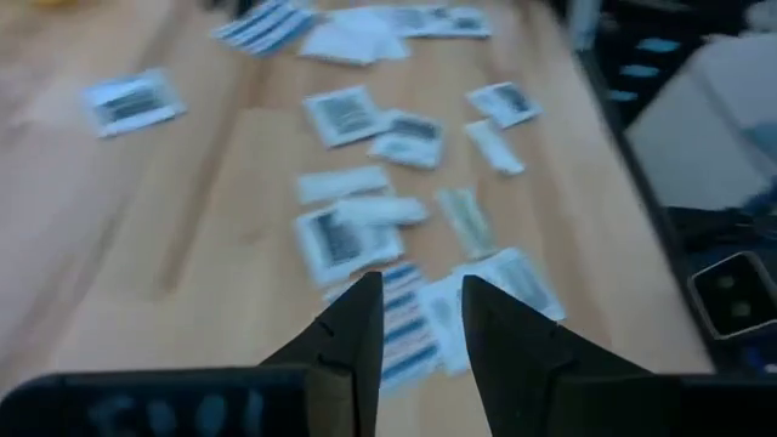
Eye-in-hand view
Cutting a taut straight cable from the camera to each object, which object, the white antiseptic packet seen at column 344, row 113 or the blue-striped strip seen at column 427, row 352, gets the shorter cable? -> The blue-striped strip
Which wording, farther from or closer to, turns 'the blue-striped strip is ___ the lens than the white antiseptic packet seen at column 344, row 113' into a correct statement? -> Closer to
